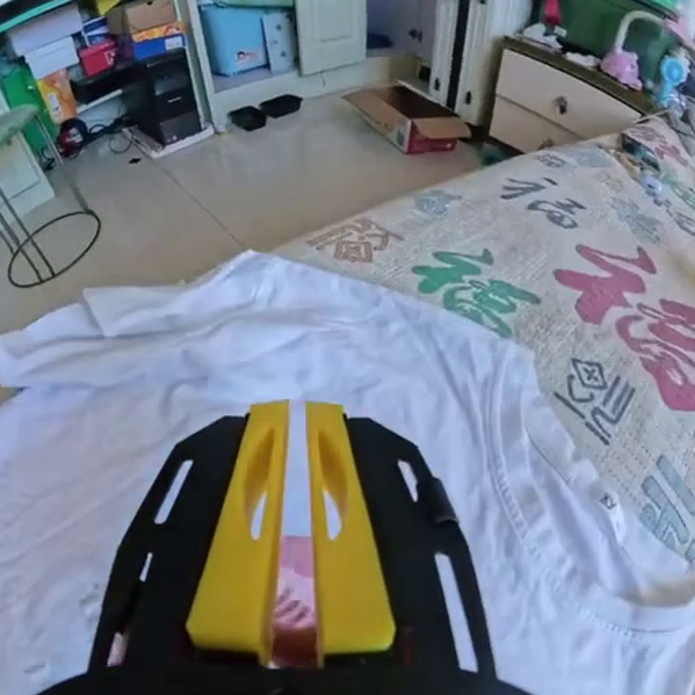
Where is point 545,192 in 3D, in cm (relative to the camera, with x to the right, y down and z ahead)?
(25.5, -20.3, 44.6)

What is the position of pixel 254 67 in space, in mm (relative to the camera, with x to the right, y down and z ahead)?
(-378, -1337, 1521)

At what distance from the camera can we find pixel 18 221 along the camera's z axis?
1139mm

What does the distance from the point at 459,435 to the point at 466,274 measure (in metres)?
0.158

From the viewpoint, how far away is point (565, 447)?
229 mm

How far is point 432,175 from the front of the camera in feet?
4.218

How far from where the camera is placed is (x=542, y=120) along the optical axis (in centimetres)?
109.8

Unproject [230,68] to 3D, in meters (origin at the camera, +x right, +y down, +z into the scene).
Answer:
(-0.471, -1.284, 1.443)

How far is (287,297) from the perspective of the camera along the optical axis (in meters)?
0.301

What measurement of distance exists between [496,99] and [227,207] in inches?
39.66

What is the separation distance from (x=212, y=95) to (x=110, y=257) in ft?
2.906

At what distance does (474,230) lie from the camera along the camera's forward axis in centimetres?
37.9

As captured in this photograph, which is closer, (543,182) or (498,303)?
(498,303)

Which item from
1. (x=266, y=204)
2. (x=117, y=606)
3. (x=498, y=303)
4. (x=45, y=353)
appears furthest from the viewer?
(x=266, y=204)

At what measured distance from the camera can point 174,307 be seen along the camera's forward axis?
0.274 m

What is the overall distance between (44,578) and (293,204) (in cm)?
114.9

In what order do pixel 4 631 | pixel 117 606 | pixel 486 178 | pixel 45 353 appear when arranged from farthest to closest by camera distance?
pixel 486 178 → pixel 45 353 → pixel 4 631 → pixel 117 606

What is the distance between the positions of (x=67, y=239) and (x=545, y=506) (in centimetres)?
144.3

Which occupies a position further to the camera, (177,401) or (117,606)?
(177,401)

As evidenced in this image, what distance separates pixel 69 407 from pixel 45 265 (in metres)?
1.134

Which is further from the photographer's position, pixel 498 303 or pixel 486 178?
pixel 486 178

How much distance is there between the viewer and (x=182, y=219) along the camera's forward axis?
110.1 centimetres

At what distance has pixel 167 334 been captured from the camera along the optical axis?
26.3 cm
